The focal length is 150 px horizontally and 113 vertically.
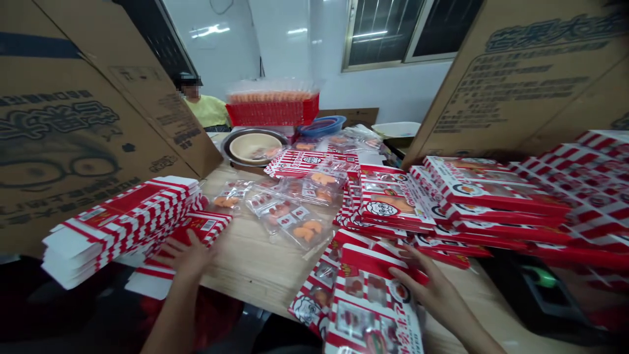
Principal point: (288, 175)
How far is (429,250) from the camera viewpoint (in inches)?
13.61

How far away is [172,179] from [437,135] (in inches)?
28.75

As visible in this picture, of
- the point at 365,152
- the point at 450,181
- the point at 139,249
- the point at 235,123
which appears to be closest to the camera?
the point at 450,181

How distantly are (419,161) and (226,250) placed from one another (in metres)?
0.630

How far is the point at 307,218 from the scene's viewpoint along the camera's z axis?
47.7 centimetres

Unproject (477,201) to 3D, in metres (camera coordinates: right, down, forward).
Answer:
(0.327, 0.060, 0.268)

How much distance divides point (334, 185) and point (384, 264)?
12.04 inches

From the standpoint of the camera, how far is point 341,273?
0.276 m

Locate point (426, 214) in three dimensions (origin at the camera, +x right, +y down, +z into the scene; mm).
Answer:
(284, 105, 318)

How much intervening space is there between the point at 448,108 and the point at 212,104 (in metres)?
1.846

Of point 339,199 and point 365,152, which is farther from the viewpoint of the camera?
point 365,152

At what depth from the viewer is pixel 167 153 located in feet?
1.967

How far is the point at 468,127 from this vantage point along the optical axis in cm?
34.2

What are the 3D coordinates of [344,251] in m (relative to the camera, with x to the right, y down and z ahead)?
(0.111, 0.198, 0.305)

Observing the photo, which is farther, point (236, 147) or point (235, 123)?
point (235, 123)

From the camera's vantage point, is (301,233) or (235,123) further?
(235,123)

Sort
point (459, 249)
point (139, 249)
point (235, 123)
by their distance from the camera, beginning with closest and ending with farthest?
point (459, 249)
point (139, 249)
point (235, 123)

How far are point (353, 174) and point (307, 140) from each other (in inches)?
18.30

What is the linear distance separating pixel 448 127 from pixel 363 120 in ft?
6.022

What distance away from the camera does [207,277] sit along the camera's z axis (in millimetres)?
372

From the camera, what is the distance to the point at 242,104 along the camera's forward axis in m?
0.776

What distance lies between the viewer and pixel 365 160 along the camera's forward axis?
0.676m

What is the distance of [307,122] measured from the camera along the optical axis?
780mm
